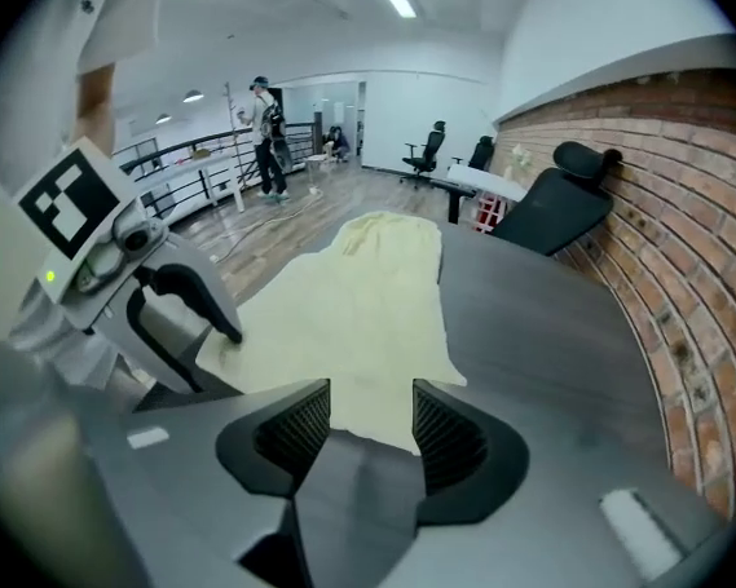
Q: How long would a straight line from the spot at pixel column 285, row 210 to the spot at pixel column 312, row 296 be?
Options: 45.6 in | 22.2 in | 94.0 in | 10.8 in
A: 94.0 in
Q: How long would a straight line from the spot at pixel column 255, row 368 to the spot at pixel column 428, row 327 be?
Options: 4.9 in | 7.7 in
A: 7.7 in
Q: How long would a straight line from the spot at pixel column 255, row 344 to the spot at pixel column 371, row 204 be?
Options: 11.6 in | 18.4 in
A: 18.4 in
